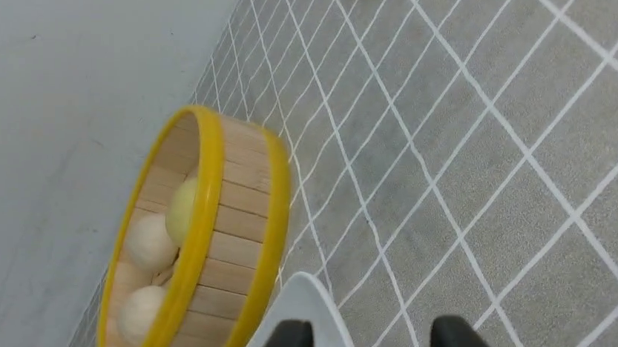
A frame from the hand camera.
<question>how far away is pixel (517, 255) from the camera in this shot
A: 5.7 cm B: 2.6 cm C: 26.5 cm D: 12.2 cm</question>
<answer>C: 26.5 cm</answer>
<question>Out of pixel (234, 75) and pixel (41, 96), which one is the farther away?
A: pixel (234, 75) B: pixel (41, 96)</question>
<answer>B: pixel (41, 96)</answer>
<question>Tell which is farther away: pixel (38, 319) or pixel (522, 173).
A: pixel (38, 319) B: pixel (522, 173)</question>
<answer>A: pixel (38, 319)</answer>
